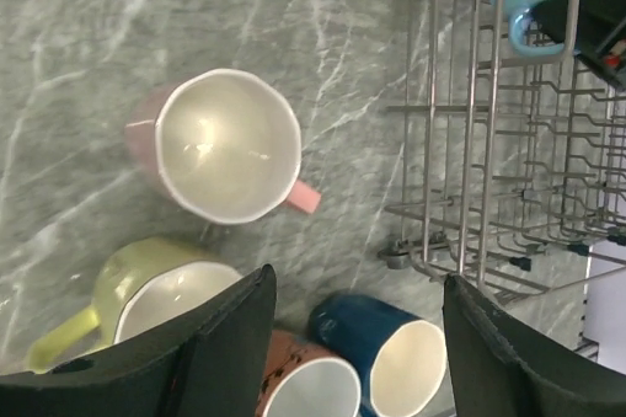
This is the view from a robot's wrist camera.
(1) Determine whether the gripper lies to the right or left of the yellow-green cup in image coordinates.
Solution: right
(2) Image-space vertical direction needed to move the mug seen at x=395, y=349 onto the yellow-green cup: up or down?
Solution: up
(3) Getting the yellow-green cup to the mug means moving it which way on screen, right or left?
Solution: right
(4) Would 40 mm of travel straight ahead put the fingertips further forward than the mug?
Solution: No
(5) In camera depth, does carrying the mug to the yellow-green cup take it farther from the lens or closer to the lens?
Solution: closer
